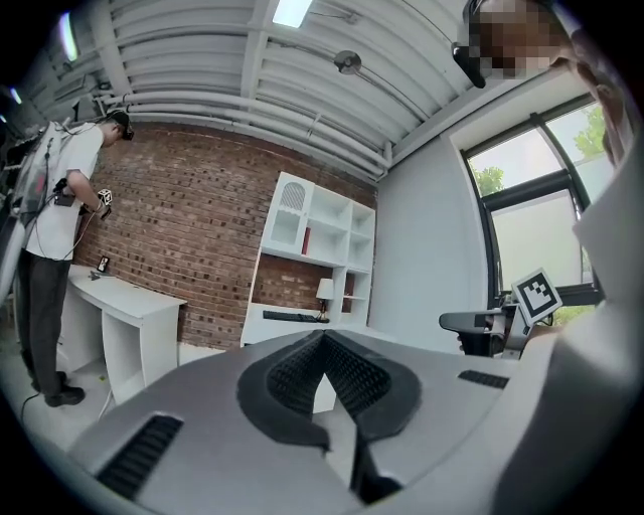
What's the depth to the point at 422,149? A rough figure will do. Reply in plain English. -> The depth is 136 cm.
At what distance from the camera does the point at 199,245 appear? A rough figure will do. Reply in plain English. -> Around 108 cm.
What's the spatial distance between the point at 346,396 and the point at 199,245? A rough figure will do. Reply in plain English. -> I get 147 cm.
Measure how much further back the point at 322,317 is relative to the point at 346,396. A rough figure will do. Reply in plain English. -> 120 cm more distance.
